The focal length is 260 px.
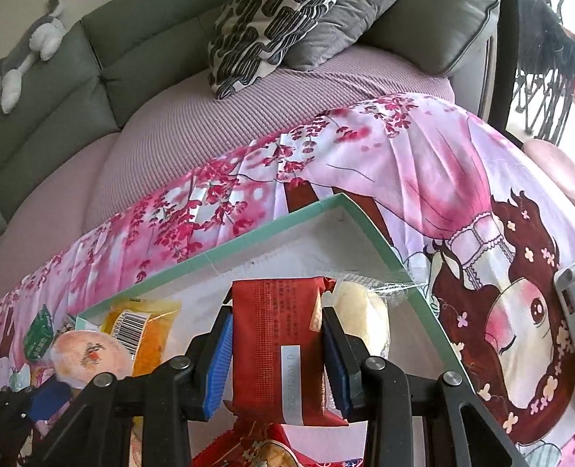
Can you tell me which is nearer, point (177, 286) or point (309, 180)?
point (177, 286)

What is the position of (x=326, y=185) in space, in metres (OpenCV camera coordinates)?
(0.039, -0.049, 0.260)

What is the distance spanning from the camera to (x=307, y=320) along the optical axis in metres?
0.108

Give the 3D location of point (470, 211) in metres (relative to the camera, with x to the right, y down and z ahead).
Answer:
(0.164, -0.021, 0.195)

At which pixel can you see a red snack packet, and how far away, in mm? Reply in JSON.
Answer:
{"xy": [276, 344], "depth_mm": 104}

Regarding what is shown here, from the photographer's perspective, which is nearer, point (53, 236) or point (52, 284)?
point (52, 284)

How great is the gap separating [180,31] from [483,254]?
96.8 centimetres

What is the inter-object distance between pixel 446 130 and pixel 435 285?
209 mm

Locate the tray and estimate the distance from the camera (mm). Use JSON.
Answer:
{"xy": [291, 218], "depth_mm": 210}

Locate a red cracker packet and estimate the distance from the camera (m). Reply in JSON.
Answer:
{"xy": [264, 465], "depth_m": 0.092}

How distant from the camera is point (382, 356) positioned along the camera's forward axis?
4.75 inches

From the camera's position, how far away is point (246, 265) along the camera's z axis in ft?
0.729

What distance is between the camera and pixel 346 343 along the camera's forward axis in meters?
0.090

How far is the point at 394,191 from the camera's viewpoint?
0.233m

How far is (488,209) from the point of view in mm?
190

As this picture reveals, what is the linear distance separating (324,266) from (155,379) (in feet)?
0.515

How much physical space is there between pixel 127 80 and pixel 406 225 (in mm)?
928

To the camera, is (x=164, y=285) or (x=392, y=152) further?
(x=392, y=152)

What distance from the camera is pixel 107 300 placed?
0.203 m

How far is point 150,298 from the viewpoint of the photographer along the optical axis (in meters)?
0.207
